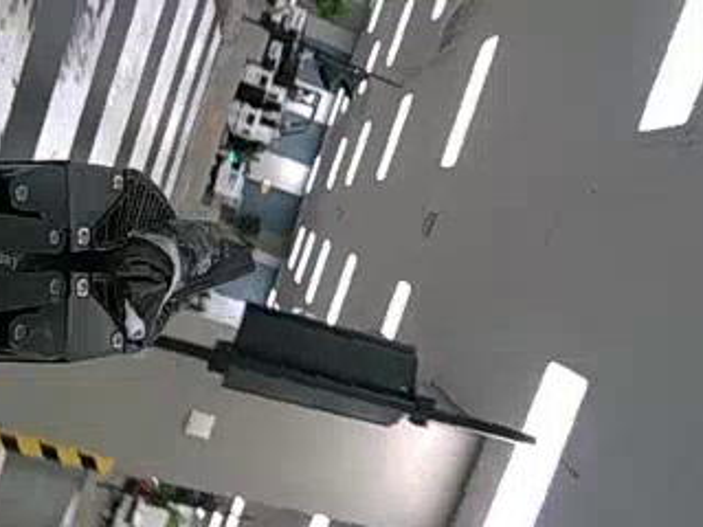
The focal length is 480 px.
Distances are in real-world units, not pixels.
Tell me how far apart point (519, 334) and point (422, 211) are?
2.147 metres

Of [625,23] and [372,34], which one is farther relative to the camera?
[372,34]

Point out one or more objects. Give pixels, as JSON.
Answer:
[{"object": "crumpled packet", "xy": [209, 251]}]

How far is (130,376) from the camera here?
2.205m

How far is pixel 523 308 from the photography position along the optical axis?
2.704 m

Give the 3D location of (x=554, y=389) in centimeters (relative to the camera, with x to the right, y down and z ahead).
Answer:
(95.0, 59.5, 228.2)

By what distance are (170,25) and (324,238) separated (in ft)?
15.954

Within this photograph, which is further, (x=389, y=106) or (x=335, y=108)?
(x=335, y=108)

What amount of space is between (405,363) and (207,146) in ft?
18.237

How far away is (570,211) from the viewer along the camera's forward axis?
2.587m

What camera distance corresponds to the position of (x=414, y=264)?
14.435 ft

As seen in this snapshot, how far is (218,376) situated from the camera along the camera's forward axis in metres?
2.286

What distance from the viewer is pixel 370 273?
5542 millimetres

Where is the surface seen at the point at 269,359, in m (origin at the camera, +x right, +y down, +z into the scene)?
(-0.292, 0.336, 1.659)

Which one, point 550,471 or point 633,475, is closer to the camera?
point 633,475

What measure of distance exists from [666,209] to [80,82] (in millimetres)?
2831

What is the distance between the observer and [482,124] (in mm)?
3961

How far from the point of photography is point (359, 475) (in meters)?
2.468
